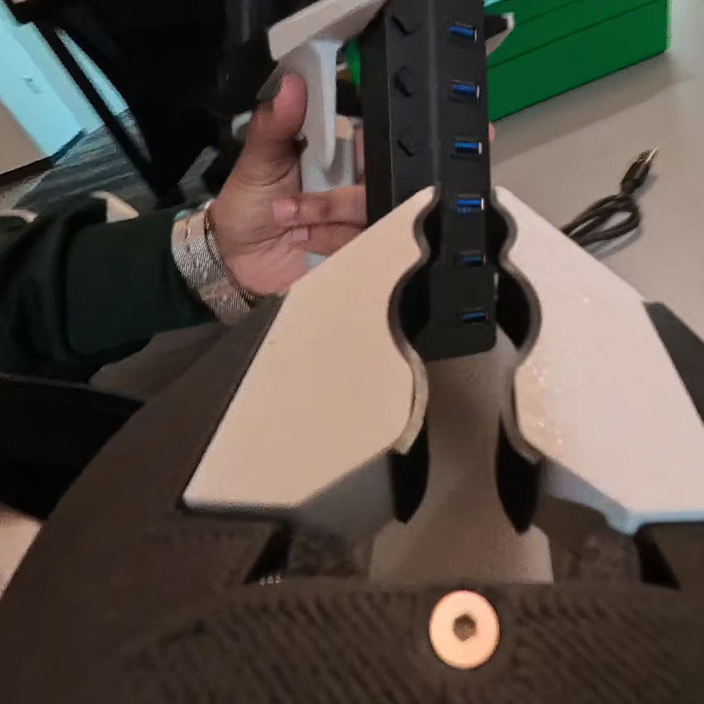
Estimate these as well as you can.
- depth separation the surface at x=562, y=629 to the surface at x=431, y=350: 14.8cm
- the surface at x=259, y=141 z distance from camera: 25.1cm
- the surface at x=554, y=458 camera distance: 6.9cm
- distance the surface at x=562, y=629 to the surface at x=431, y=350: 15.1cm
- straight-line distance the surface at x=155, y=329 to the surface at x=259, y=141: 14.2cm
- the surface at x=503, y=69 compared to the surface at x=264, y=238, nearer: the surface at x=264, y=238
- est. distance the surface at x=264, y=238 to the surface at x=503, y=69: 28.0cm
